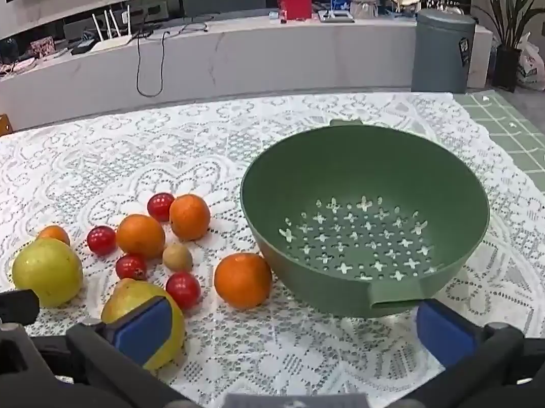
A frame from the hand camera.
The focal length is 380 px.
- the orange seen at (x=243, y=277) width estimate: 4.5 centimeters
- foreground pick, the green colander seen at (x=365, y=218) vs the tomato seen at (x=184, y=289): The tomato
